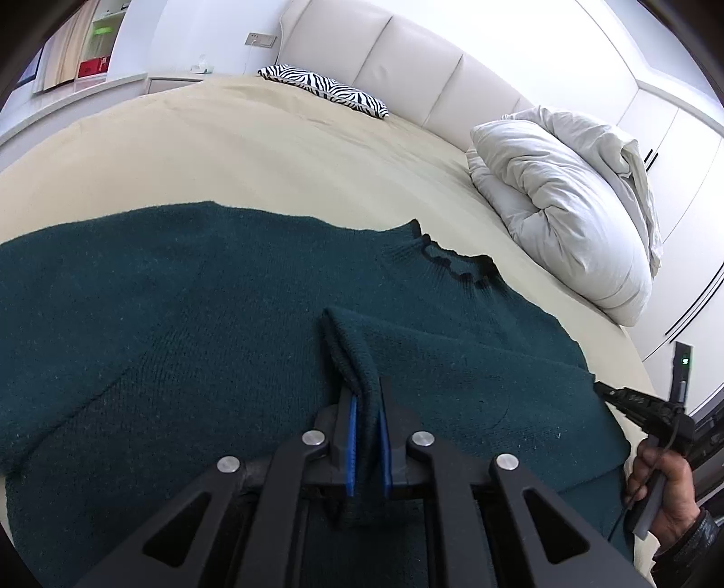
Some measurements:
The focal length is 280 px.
Input: distance from camera to the surface at (373, 290)?
A) 6.5 in
B) 20.3 in
C) 11.5 in
D) 35.8 in
Output: A) 6.5 in
Input: distance from camera to the surface at (292, 338)?
A) 4.7 in
B) 7.2 in
Output: A) 4.7 in
Input: distance from camera to the surface at (311, 97)?
A) 19.3 in
B) 48.5 in
C) 30.6 in
Output: C) 30.6 in
Input: distance from camera to the surface at (137, 423)?
A) 5.3 in
B) 2.6 in
Output: B) 2.6 in
Input: distance from camera to the surface at (272, 465)?
A) 5.2 in
B) 1.3 in
C) 2.6 in
D) 0.6 in
Output: C) 2.6 in
Input: distance from camera to the surface at (180, 234)?
A) 17.5 in
B) 4.6 in
C) 2.4 in
D) 9.0 in
Output: B) 4.6 in
